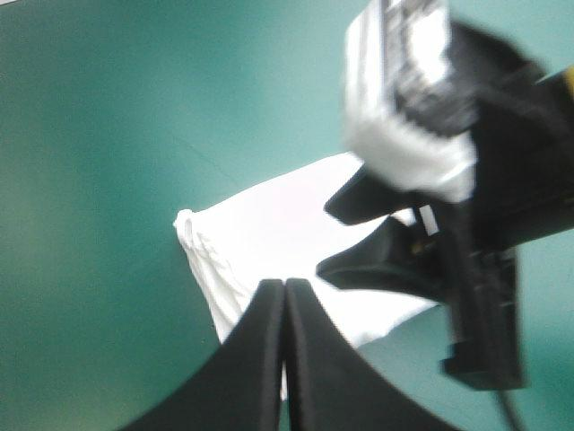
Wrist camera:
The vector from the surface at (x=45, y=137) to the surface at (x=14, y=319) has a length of 0.178 metres.
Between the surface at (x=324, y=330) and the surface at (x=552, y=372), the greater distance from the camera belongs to the surface at (x=552, y=372).
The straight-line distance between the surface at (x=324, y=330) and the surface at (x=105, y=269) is 0.361 metres.
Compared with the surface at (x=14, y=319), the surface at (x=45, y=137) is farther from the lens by 0.064 metres.
